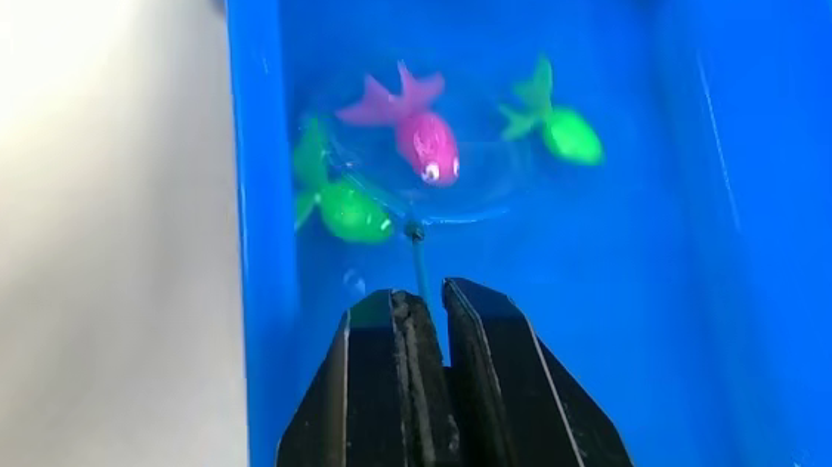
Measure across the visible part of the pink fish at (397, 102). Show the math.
Physical span ≈ 3.3 cm
Edges: (364, 78), (455, 145)
Span in pixels = √((455 − 364)² + (145 − 78)²) = 113 px
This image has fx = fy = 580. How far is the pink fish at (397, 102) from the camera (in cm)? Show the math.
Distance = focal length × physical span ÷ span in pixels = 580 × 3.3 ÷ 113 = 16.9 cm
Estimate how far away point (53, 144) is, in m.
0.169
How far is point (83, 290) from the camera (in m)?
0.161
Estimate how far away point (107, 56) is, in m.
0.179
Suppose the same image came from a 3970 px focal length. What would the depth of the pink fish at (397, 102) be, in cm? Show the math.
Distance = focal length × physical span ÷ span in pixels = 3970 × 3.3 ÷ 113 = 115.9 cm
